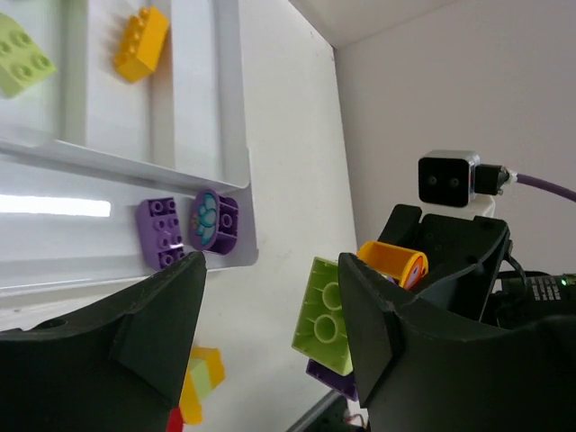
Once the picture is given a quarter turn to the left, is the purple lego at x=157, y=218 positioned lower or higher than the purple brick at x=345, y=384?
Answer:
Lower
To grab the purple lego at x=157, y=218, should the gripper move toward the right or left side of the image?
Answer:
Left
If detections are sorted by top-left-origin y in descending order, which comes first, the purple lego at x=157, y=218 or the purple brick at x=345, y=384?
Answer:
The purple brick
If you swept your gaze across the photo from one side edge to the other, which edge, left or right, should you start from to reach the light green brick at x=24, y=65 as late as possible?
Answer:
Right
If the column index for the purple brick at x=345, y=384 were accidentally copied from the light green brick at x=24, y=65, would it be too small or too large, with columns numbered left to right?
Answer:
Too small
